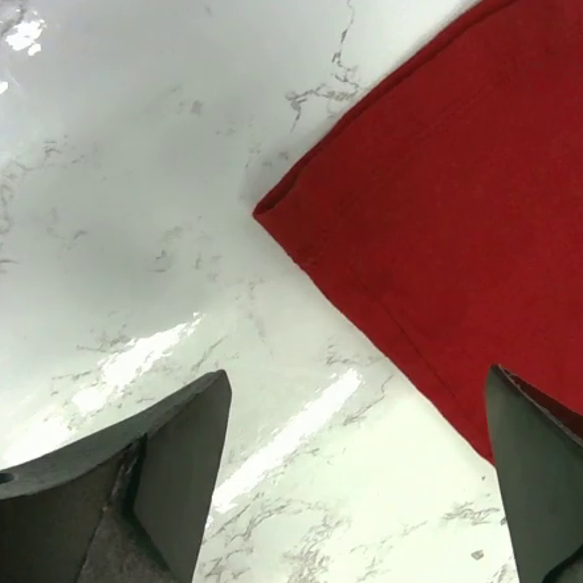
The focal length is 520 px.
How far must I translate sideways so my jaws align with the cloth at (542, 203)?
right 0.079 m
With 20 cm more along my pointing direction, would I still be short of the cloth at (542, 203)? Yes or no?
no
